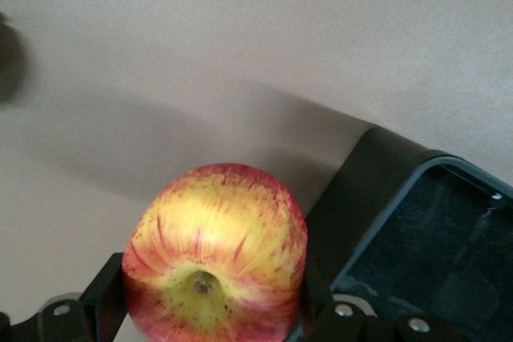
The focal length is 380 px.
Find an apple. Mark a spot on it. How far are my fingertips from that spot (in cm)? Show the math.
Where the fingertips would meet: pixel (214, 286), depth: about 16.4 cm
Apple: pixel (215, 261), depth: about 12.4 cm
Ahead = object depth - fingertip depth = 12.4 - 16.4 = -4.0 cm
Right of the fingertips: about 0.3 cm
Down from the fingertips: about -2.4 cm
Straight-line distance = sqrt(ahead^2 + right^2 + down^2) = sqrt((-4.0)^2 + 0.3^2 + (-2.4)^2) = 4.7 cm
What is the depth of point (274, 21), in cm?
23.9
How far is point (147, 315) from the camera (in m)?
0.13
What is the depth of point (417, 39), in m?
0.24
